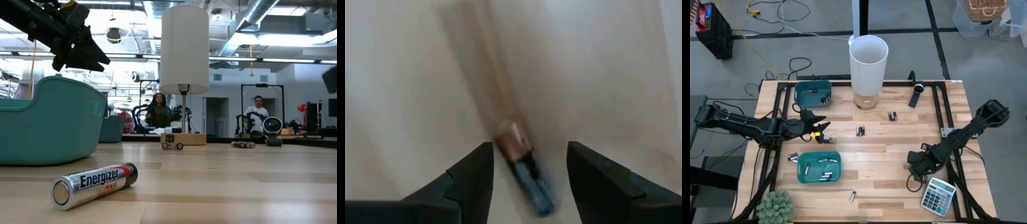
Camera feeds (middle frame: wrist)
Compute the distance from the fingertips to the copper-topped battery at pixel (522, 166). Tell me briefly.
Estimated at 1.4 centimetres.

